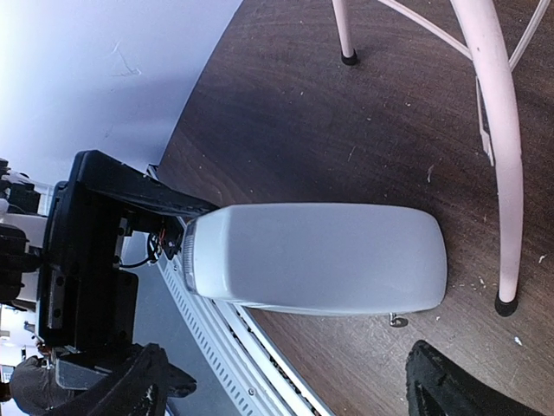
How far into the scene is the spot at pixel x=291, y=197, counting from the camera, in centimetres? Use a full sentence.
The spot at pixel x=291, y=197 has a depth from the camera of 36.5 cm.
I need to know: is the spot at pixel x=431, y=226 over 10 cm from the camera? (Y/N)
Y.
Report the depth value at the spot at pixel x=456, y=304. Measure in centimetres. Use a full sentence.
The range from the camera to the spot at pixel x=456, y=304 is 21.0 cm.
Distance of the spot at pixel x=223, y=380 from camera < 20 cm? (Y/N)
N.
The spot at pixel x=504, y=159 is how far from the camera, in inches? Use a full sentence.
Seen from the camera, the spot at pixel x=504, y=159 lies at a depth of 3.8 in.
